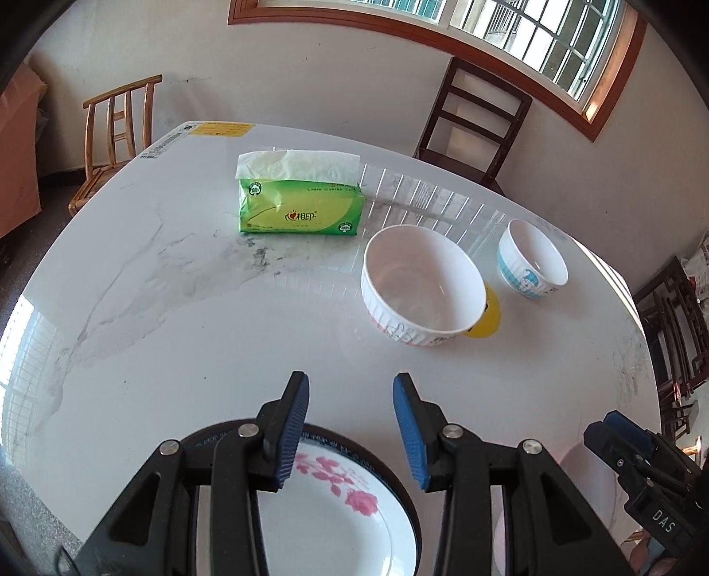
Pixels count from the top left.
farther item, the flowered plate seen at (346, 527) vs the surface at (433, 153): the surface at (433, 153)
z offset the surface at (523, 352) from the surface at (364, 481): 0.128 metres
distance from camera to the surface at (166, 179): 0.318 metres
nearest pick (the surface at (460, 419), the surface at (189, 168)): the surface at (460, 419)
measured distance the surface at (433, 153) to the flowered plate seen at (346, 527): 1.109 metres
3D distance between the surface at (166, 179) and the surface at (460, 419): 0.503 metres
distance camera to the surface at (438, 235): 0.251 metres
